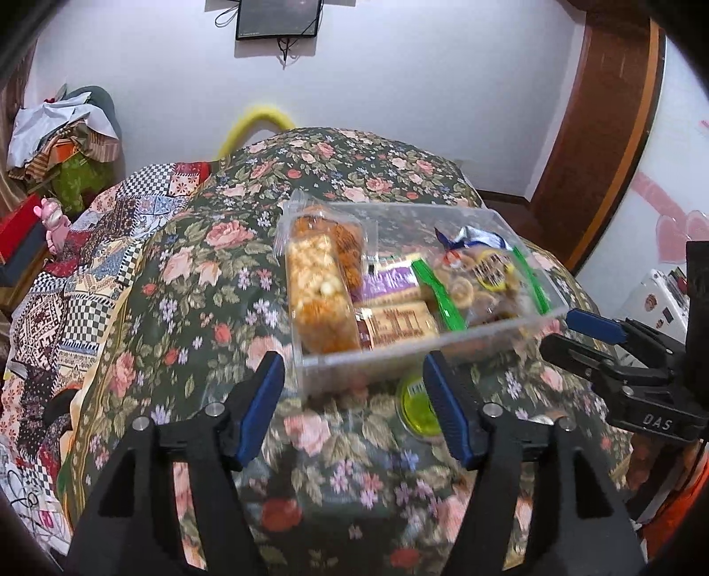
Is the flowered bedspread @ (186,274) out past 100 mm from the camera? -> Yes.
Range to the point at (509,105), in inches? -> I'd say 52.5 in.
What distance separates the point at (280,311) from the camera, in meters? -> Maybe 0.245 m.
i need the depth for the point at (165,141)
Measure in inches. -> Around 41.9 in.
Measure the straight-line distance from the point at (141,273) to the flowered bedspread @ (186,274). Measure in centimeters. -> Roughly 10.6 cm in a straight line.
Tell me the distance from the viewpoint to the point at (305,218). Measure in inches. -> It's roughly 7.7 in from the lens.
